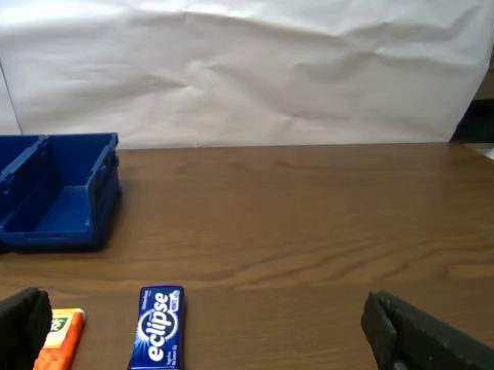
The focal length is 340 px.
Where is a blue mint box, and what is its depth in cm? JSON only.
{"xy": [161, 323], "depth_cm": 26.4}
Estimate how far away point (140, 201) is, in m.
0.462
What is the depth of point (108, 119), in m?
0.575
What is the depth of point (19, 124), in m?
0.570
